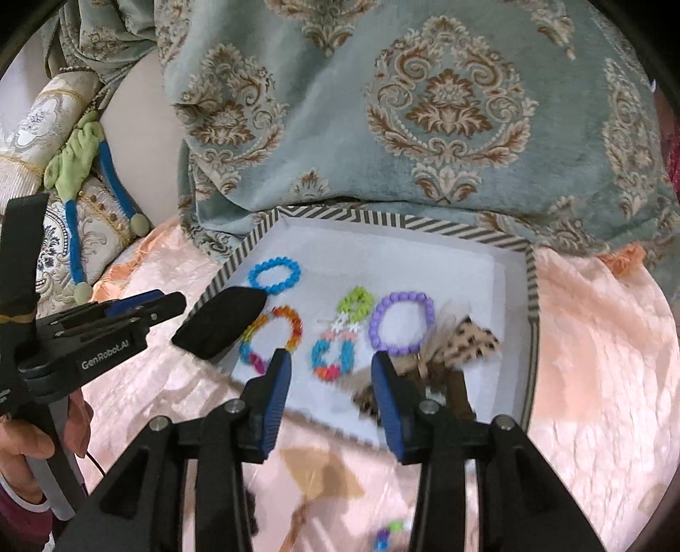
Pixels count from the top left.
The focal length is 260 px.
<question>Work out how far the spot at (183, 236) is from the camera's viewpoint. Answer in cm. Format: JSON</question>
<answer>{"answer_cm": 45.9}</answer>
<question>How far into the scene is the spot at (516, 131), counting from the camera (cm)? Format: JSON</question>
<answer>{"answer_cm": 19.5}</answer>
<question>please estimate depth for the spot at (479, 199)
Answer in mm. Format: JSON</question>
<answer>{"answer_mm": 250}</answer>
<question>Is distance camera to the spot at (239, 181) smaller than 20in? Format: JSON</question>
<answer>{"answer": true}</answer>
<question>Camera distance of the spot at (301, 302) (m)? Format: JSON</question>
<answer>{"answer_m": 0.274}</answer>
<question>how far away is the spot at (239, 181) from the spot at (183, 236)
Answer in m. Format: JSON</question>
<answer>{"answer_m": 0.200}</answer>
